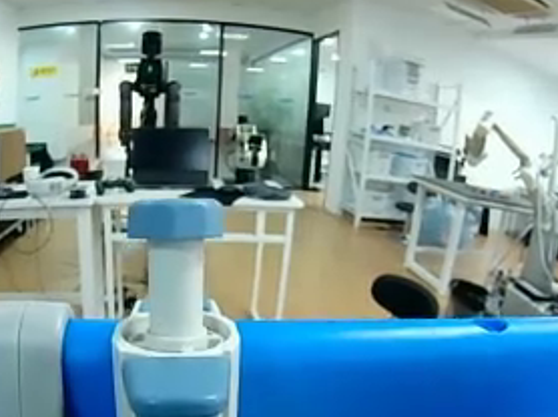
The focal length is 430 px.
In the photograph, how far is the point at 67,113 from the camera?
5023mm

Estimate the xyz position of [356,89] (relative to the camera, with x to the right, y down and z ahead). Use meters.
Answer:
(0.875, -1.319, 4.521)

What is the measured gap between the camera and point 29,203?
1.371 meters

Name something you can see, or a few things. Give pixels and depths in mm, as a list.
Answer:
- white-and-blue pipette [175,397]: 66 mm
- blue stand [428,397]: 117 mm

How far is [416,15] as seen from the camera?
173.52 inches

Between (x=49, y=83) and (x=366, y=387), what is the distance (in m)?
5.858

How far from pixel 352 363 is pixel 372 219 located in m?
4.596

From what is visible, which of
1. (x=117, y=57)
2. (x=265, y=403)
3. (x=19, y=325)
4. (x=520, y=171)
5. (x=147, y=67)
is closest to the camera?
(x=19, y=325)

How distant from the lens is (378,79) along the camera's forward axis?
4.366 m

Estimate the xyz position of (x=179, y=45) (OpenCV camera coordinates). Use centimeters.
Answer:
(-118.8, -221.0, 526.7)

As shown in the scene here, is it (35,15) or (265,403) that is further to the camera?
(35,15)

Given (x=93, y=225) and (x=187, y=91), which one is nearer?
(x=93, y=225)

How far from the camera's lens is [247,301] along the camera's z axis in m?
2.439

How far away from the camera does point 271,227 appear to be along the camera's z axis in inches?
158.39

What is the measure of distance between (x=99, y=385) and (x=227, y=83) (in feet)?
18.843

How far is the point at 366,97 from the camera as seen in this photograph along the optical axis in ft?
14.465

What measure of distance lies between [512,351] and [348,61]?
15.885ft

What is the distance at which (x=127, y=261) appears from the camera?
9.357 ft
